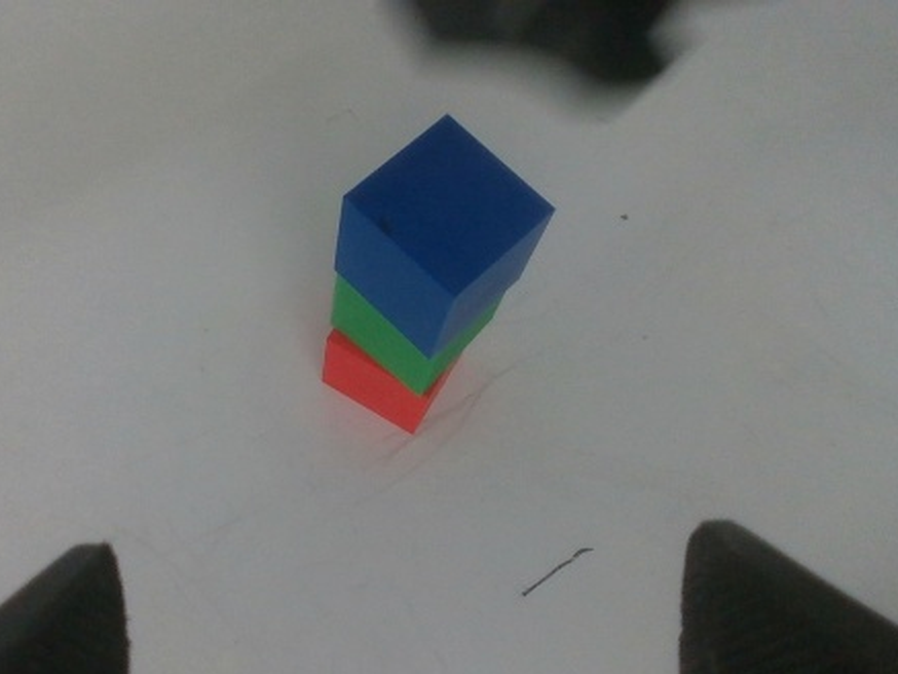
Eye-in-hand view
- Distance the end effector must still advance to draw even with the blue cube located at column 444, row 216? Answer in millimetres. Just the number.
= 197
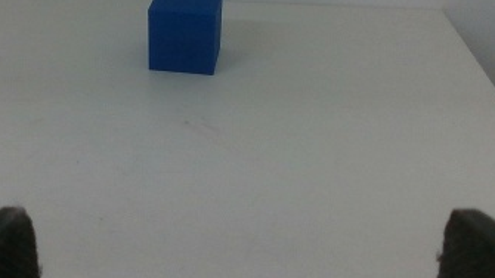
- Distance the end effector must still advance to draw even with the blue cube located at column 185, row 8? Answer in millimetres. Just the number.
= 373
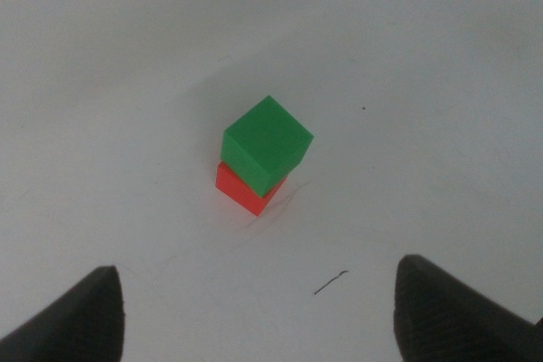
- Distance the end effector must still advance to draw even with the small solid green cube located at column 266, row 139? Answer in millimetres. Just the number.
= 230
